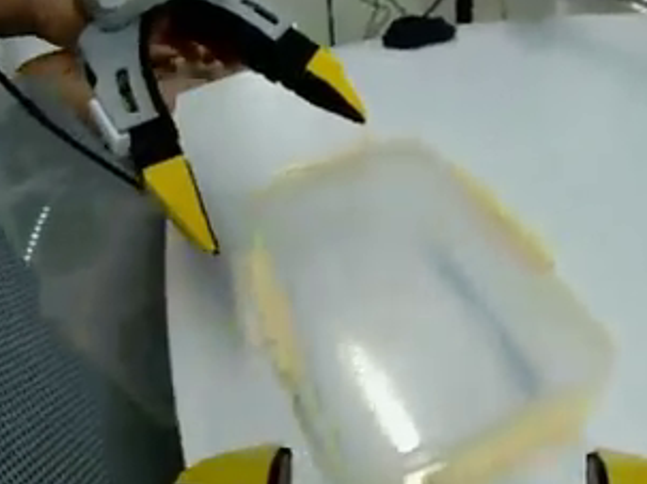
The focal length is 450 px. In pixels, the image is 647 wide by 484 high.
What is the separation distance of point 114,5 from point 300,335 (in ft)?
0.650

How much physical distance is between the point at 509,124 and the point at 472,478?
1.000ft

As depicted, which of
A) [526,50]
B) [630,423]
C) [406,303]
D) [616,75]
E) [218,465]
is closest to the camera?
[218,465]

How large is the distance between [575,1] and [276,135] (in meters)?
4.009

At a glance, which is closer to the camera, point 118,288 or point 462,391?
point 462,391

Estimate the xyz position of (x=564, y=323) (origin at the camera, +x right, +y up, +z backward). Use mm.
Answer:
(128, -44, -214)

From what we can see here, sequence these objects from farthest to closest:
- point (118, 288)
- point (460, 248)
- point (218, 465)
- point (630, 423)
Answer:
1. point (118, 288)
2. point (460, 248)
3. point (630, 423)
4. point (218, 465)

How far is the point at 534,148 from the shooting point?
13.13 inches

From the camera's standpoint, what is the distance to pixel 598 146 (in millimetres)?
325

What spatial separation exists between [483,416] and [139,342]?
227 millimetres

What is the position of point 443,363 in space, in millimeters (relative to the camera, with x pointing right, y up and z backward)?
(59, -62, -216)

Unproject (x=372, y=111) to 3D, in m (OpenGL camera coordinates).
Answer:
(0.044, 0.125, -0.421)

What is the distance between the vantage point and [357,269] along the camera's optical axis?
0.275 m

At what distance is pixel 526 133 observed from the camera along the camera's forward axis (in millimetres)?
353

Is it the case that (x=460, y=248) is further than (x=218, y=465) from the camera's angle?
Yes

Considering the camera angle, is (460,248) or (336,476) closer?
(336,476)

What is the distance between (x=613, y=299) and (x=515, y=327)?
0.064 meters

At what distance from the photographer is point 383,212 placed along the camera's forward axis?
1.012 feet

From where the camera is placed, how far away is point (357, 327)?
0.243 m

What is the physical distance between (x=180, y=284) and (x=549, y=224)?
0.822ft

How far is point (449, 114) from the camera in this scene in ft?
1.298

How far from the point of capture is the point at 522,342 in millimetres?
213

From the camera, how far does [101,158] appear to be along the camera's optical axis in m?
0.317
